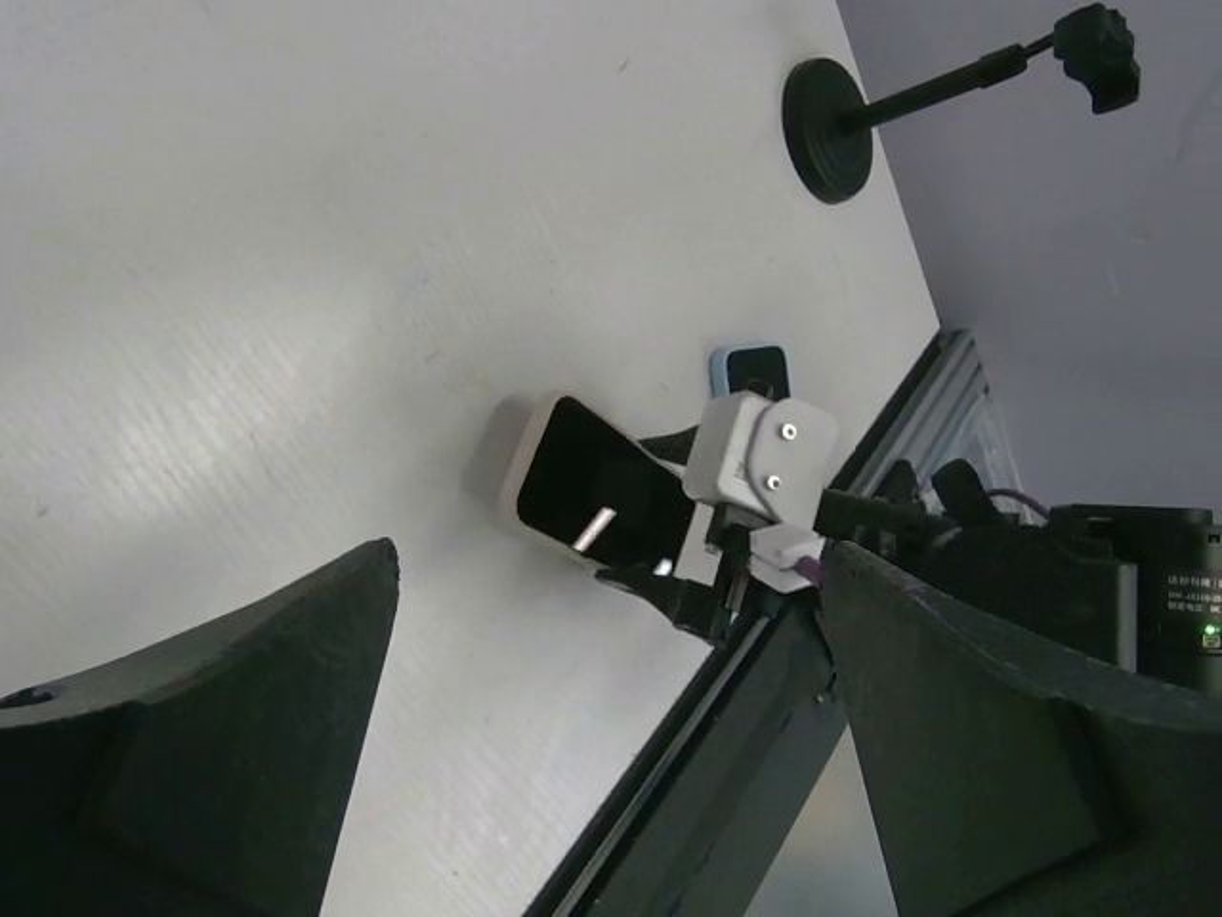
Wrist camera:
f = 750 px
[INFO] width of the phone at column 583, row 488 in scene: 75 mm.
[INFO] depth of the phone at column 583, row 488: 410 mm.
